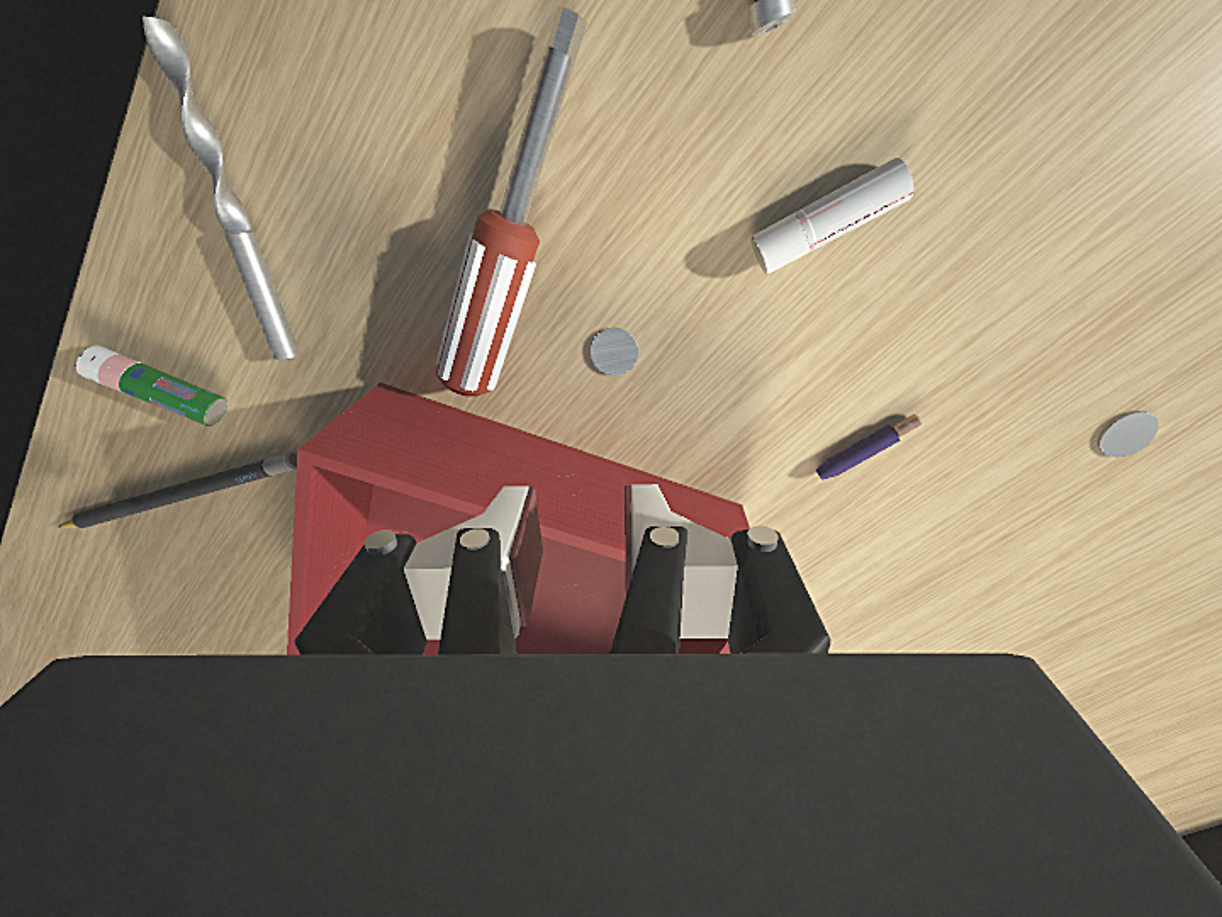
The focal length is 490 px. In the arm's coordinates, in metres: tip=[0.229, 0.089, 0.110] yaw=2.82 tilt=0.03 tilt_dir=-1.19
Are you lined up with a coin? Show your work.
Coin: at (615, 350)
Spot straight below the gripper: (607, 347)
Offset right in the picture ≈ 0.003 m
Offset up in the picture ≈ -0.001 m
Picture right, in the arm's axes = (cos(yaw), sin(yaw)) = (cos(2.82), sin(2.82)) = (-0.949, 0.316)
Picture up, in the arm's axes = (-sin(yaw), cos(yaw)) = (-0.316, -0.949)
Move = offset right · picture right + offset up · picture up = 0.003 · (-0.949, 0.316) + (-0.001) · (-0.316, -0.949) = (-0.003, 0.002) m
Goal = tip + move = (0.229, 0.089) + (-0.003, 0.002) = (0.226, 0.091) m
Distance to move = √((-0.003)² + 0.002²) = 0.004 m
Lined up (within 0.02 m)? 0.004 < 0.02, so yes
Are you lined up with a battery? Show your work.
Battery: at (834, 214)
Spot straight below the gripper: (607, 347)
Offset right in the picture ≈ 0.077 m
Offset up in the picture ≈ 0.047 m
Picture right, in the arm's axes = (cos(yaw), sin(yaw)) = (cos(2.82), sin(2.82)) = (-0.949, 0.316)
Picture up, in the arm's axes = (-sin(yaw), cos(yaw)) = (-0.316, -0.949)
Move = offset right · picture right + offset up · picture up = 0.077 · (-0.949, 0.316) + 0.047 · (-0.316, -0.949) = (-0.088, -0.020) m
Goal = tip + move = (0.229, 0.089) + (-0.088, -0.020) = (0.141, 0.069) m
Distance to move = √((-0.088)² + (-0.020)²) = 0.090 m
Lined up (within 0.02 m)? 0.090 ≥ 0.02, so no
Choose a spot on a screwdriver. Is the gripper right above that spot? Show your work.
Screwdriver: at (506, 235)
Spot straight below the gripper: (607, 347)
Offset right in the picture ≈ -0.032 m
Offset up in the picture ≈ 0.044 m
Picture right, in the arm's axes = (cos(yaw), sin(yaw)) = (cos(2.82), sin(2.82)) = (-0.949, 0.316)
Picture up, in the arm's axes = (-sin(yaw), cos(yaw)) = (-0.316, -0.949)
Move = offset right · picture right + offset up · picture up = -0.032 · (-0.949, 0.316) + 0.044 · (-0.316, -0.949) = (0.016, -0.052) m
Goal = tip + move = (0.229, 0.089) + (0.016, -0.052) = (0.245, 0.037) m
Distance to move = √(0.016² + (-0.052)²) = 0.054 m
Lined up (within 0.02 m)? 0.054 ≥ 0.02, so no
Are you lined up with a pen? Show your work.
Pen: at (184, 491)
Spot straight below the gripper: (607, 347)
Offset right in the picture ≈ -0.206 m
Offset up in the picture ≈ -0.065 m
Picture right, in the arm's axes = (cos(yaw), sin(yaw)) = (cos(2.82), sin(2.82)) = (-0.949, 0.316)
Picture up, in the arm's axes = (-sin(yaw), cos(yaw)) = (-0.316, -0.949)
Move = offset right · picture right + offset up · picture up = -0.206 · (-0.949, 0.316) + (-0.065) · (-0.316, -0.949) = (0.216, -0.003) m
Goal = tip + move = (0.229, 0.089) + (0.216, -0.003) = (0.445, 0.086) m
Distance to move = √(0.216² + (-0.003)²) = 0.216 m
Lined up (within 0.02 m)? 0.216 ≥ 0.02, so no
